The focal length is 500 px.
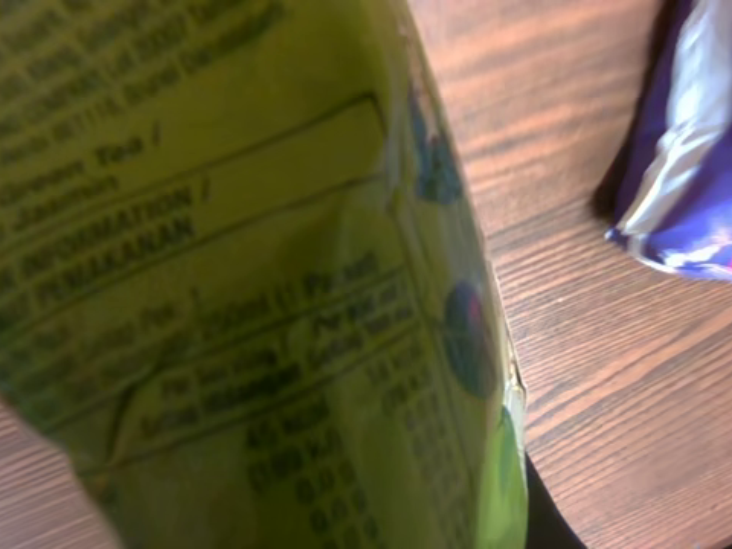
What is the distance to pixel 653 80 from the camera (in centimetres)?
16.8

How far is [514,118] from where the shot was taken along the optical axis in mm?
172

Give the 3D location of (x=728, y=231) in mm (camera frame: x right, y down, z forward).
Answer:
(113, -14, 144)

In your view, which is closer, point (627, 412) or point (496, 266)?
point (496, 266)

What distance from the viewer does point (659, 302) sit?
216mm

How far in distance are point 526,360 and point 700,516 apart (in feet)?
0.64

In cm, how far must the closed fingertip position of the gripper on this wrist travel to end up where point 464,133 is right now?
11.7

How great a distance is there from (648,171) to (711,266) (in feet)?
0.12

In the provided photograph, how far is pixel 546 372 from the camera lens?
0.22 m

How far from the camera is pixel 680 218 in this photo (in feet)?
0.49

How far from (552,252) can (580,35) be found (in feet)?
0.26

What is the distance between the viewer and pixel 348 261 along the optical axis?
0.04m

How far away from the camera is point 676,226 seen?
0.15 m

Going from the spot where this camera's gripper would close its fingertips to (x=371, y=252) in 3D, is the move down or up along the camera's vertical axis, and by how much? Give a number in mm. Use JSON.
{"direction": "up", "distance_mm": 36}

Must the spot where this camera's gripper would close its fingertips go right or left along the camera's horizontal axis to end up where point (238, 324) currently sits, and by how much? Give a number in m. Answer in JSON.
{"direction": "left", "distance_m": 0.019}

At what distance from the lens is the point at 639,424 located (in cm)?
24.8

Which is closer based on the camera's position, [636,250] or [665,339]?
[636,250]

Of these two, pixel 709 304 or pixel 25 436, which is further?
pixel 709 304

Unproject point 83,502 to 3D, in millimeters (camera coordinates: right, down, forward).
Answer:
(-116, 94, 213)

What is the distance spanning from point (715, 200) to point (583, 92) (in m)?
0.06

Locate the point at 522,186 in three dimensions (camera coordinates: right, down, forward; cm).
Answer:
(5.9, -3.3, 18.3)

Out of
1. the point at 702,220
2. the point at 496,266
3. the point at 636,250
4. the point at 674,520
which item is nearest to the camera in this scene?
the point at 702,220

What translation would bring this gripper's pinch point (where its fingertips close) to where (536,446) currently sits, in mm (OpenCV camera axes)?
(78, 53, 147)

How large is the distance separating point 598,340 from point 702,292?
55 millimetres

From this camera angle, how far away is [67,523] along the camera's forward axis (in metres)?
0.22

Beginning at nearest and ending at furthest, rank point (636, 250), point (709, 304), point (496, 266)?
point (636, 250) → point (496, 266) → point (709, 304)

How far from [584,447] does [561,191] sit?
143mm
